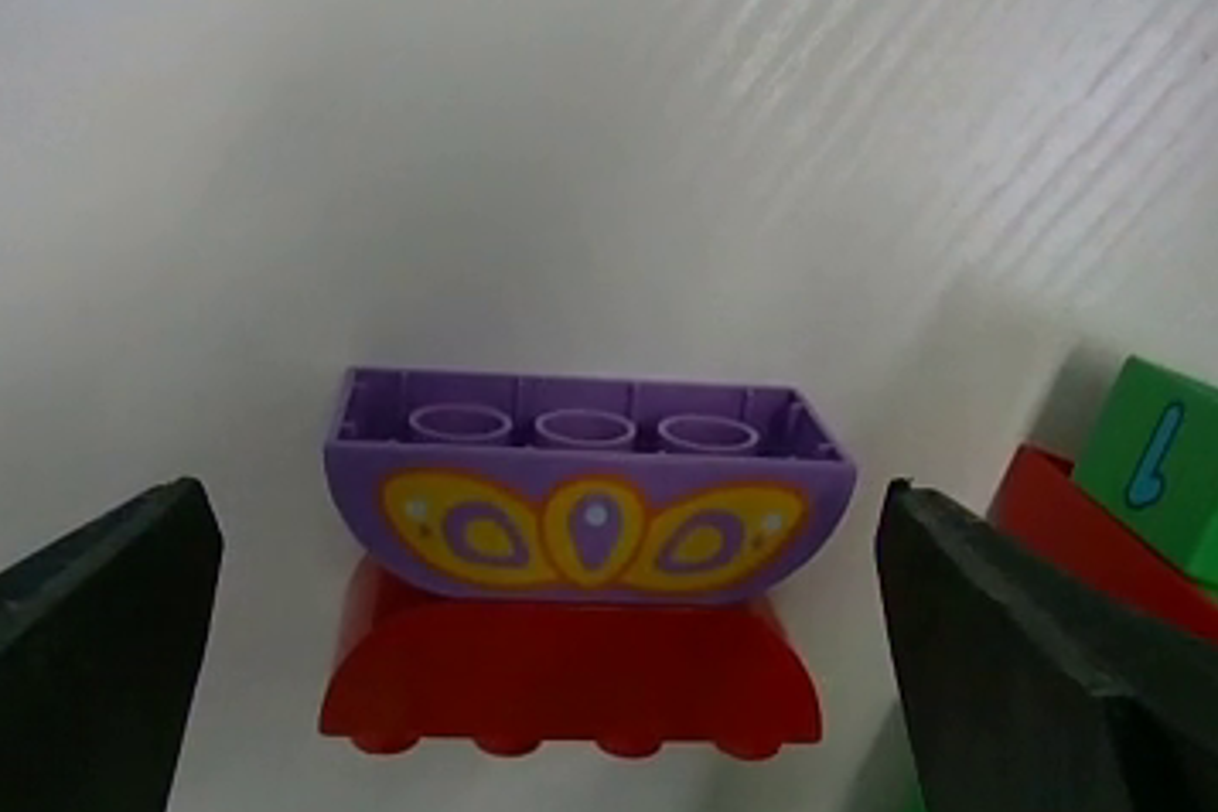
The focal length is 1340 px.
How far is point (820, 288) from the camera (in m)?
0.186
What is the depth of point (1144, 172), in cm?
18.5
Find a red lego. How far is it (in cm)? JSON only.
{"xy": [510, 677], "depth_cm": 16.5}
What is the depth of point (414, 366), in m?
0.183
